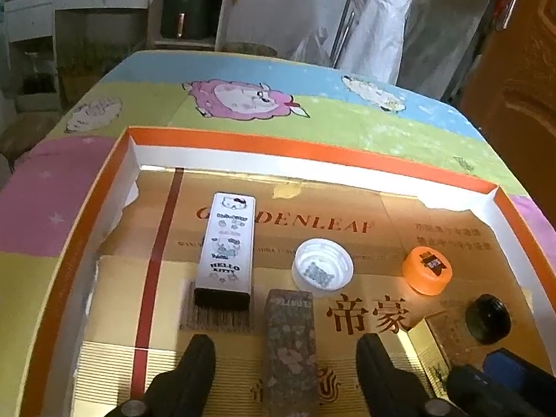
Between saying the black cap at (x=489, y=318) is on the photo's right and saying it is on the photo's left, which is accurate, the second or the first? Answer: the first
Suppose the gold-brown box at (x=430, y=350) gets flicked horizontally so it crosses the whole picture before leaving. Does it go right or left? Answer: left
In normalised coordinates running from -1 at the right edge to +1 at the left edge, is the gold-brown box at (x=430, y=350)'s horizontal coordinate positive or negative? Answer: negative
